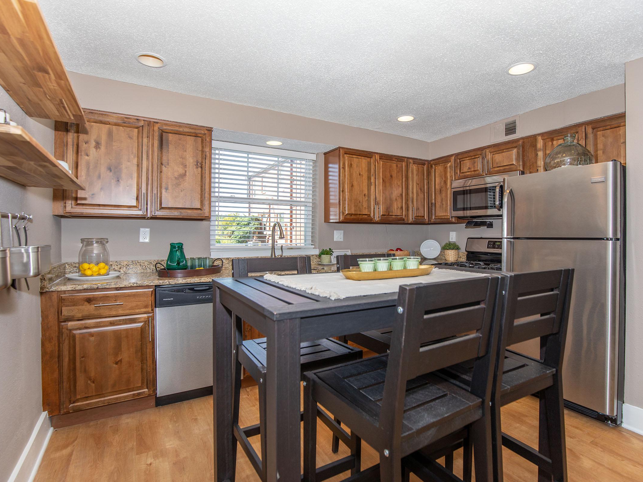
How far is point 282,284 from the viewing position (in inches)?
57.3

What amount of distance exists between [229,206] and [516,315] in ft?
9.19

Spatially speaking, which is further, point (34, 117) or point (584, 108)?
point (584, 108)

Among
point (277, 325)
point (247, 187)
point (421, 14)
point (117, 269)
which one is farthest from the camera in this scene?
point (247, 187)

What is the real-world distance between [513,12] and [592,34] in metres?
0.58

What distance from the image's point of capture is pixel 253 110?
3174 millimetres

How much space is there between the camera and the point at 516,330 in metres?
1.25

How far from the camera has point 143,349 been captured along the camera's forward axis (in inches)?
92.5

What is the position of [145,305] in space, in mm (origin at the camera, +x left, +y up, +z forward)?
(1185, -436, 2354)

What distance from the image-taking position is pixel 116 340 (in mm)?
2268

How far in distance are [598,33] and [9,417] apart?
3.57 metres

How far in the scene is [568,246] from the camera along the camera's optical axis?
2348mm

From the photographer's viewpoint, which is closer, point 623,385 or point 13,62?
point 13,62

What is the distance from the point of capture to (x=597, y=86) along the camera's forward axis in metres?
2.72

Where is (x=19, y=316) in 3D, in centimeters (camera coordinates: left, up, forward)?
(149, -37, 172)

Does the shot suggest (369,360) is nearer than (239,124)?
Yes

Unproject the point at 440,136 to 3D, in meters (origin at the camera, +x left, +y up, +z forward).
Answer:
(-1.39, 1.22, 4.10)

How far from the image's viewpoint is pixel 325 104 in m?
3.12

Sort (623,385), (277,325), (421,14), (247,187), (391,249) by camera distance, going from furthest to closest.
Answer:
(391,249)
(247,187)
(623,385)
(421,14)
(277,325)

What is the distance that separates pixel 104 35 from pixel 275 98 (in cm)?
128

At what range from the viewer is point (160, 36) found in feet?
6.75

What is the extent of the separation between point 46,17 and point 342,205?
8.36 feet

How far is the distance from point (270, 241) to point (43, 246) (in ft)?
7.54
